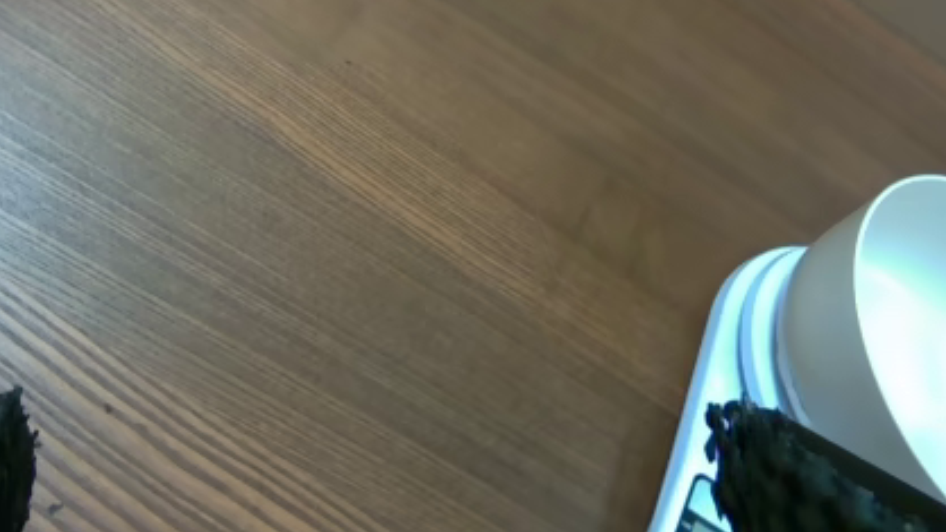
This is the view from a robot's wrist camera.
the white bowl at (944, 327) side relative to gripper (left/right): right
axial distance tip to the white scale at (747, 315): 8.7 in
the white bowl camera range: 14.8 in
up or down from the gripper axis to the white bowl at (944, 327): down
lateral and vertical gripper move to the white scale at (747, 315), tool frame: 6.9 in to the right, 5.7 in down
